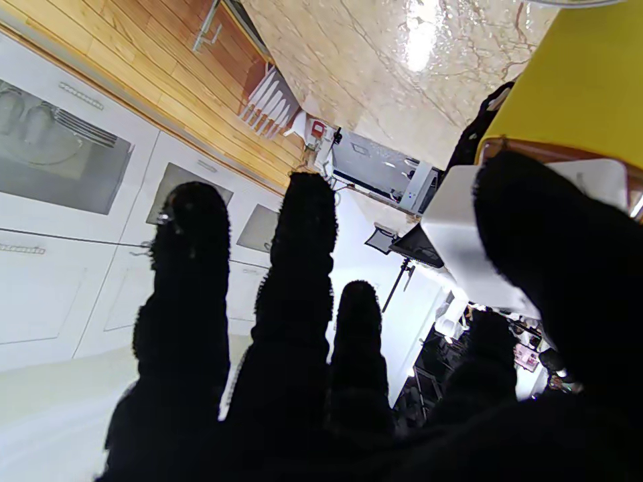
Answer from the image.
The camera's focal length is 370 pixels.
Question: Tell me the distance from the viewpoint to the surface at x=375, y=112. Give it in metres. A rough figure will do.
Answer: Approximately 0.72 m.

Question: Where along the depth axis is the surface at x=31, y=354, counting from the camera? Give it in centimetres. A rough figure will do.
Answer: Approximately 55 cm.

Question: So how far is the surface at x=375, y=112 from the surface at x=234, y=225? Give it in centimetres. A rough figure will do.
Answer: Approximately 44 cm.

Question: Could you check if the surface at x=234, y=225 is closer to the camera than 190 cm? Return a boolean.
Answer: True

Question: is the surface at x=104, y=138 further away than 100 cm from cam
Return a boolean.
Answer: False

